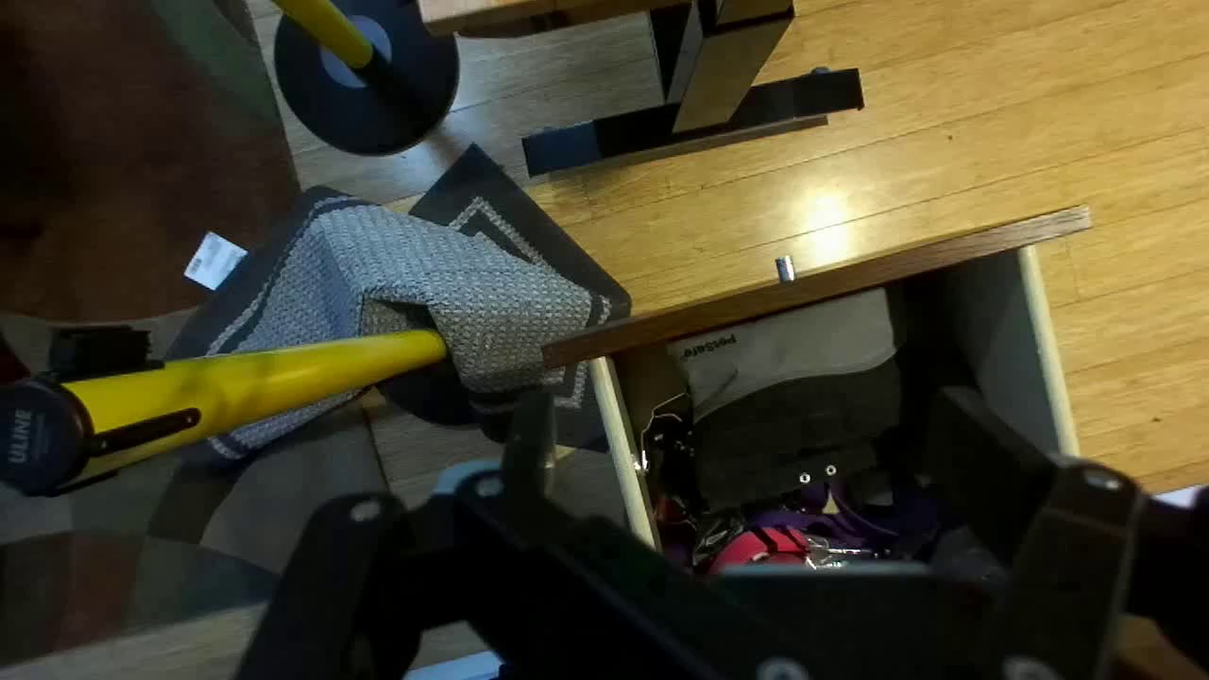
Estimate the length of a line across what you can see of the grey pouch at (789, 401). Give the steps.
Actual size ≈ 16.6 cm
Opposite edges: (692, 427), (900, 372)
Size in the image = √((900 − 692)² + (427 − 372)²) = 215 px
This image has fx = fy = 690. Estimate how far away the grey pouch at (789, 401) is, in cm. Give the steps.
Depth = focal length × actual size / size in the image = 690 × 16.6 / 215 = 53.3 cm
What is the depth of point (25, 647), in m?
1.437
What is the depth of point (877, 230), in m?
1.373
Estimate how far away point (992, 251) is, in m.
0.425
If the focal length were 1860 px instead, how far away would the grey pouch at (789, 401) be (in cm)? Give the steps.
Depth = focal length × actual size / size in the image = 1860 × 16.6 / 215 = 143.6 cm
